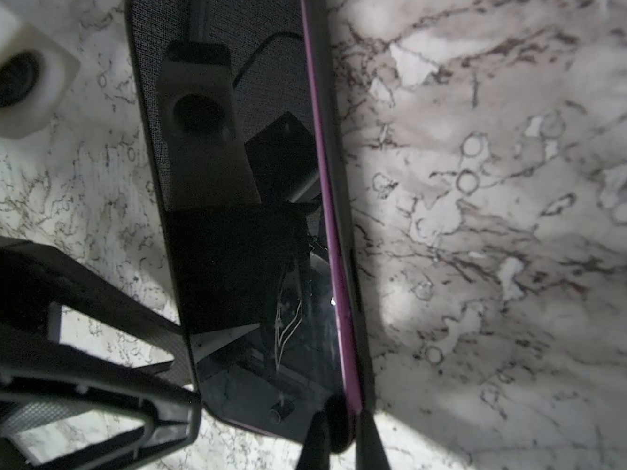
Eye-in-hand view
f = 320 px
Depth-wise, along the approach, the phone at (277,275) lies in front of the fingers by 24 mm.
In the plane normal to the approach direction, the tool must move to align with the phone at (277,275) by 20 mm to the left and 36 mm up.
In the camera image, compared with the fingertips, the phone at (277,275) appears higher.
